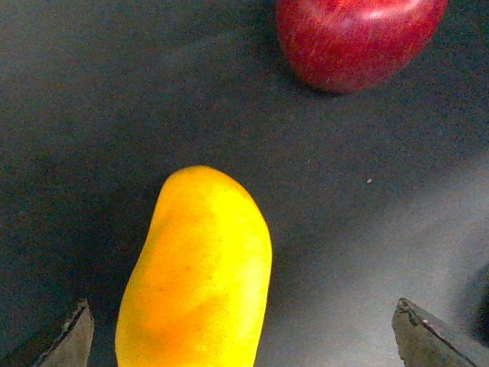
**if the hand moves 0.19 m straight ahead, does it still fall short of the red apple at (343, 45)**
no

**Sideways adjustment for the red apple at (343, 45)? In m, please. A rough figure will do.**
right: 0.05

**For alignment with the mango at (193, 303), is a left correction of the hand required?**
yes

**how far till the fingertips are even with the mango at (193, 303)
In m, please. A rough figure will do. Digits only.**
0.03

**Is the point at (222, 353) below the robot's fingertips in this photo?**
yes

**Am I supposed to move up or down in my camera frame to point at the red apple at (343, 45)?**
up

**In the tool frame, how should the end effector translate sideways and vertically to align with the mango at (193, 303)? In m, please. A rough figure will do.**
left: 0.01, down: 0.02

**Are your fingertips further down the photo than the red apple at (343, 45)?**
yes

